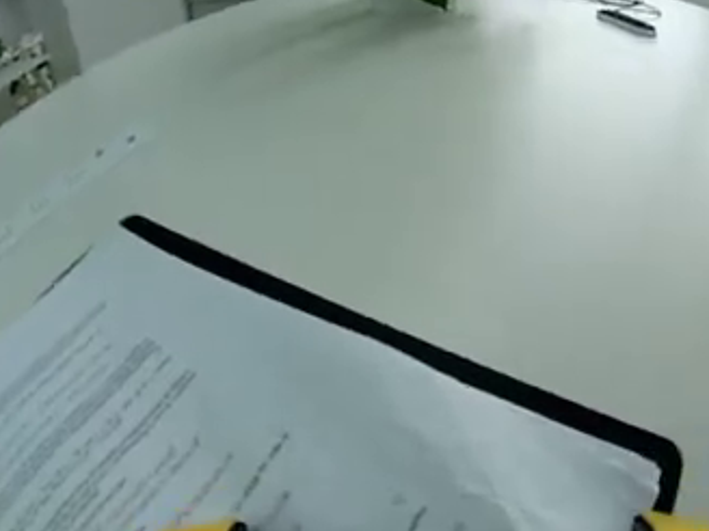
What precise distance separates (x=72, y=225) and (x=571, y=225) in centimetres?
32.7

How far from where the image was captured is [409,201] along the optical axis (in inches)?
9.48

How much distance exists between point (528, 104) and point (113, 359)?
329mm

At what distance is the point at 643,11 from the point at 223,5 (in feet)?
9.666

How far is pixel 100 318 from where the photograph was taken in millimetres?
200

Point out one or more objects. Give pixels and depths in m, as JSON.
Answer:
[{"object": "printed page", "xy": [286, 514], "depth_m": 0.119}]

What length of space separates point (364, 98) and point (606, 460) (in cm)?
32.4

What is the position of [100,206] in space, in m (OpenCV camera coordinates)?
(-0.189, -0.048, 0.297)

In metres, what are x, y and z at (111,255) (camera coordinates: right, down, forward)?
(-0.143, -0.009, 0.239)

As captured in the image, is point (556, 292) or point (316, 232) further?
point (316, 232)

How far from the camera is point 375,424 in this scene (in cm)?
13.7

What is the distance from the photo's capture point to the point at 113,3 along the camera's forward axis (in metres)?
2.017

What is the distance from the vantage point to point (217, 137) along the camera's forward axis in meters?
0.343

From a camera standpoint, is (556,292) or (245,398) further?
(556,292)

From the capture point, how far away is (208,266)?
222 millimetres

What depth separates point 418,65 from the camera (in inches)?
16.30

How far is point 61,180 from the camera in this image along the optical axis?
0.355 metres
